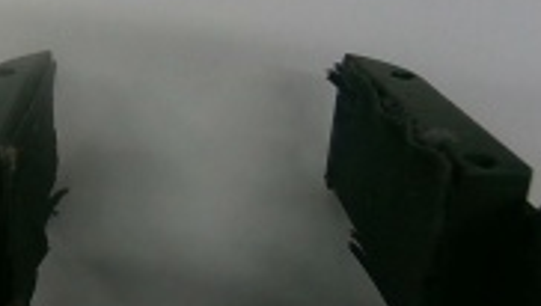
Input: Pixel (179, 176) and pixel (426, 289): which one is nearer to the camera? Use a full sentence.
Output: Between pixel (179, 176) and pixel (426, 289), the lens is nearest to pixel (426, 289).
Input: So how far away from us is pixel (81, 277) in this picture? Use a full sentence.
Output: In camera coordinates, pixel (81, 277) has a depth of 134 mm.
Input: 70 mm — is pixel (328, 105) closer than that to the camera? Return a boolean.
Output: False
Input: Of the two, pixel (393, 206) and pixel (337, 236), which is closest to the camera? Use a full sentence.
Output: Comparing pixel (393, 206) with pixel (337, 236), the nearer to the camera is pixel (393, 206).
Input: Depth to pixel (283, 49), please. Use a full sentence.
Output: In camera coordinates, pixel (283, 49) has a depth of 161 mm.
Input: How far is pixel (179, 176) from pixel (81, 277)? Use a full sentence.
Output: Taking depth into account, pixel (179, 176) and pixel (81, 277) are 31 mm apart.
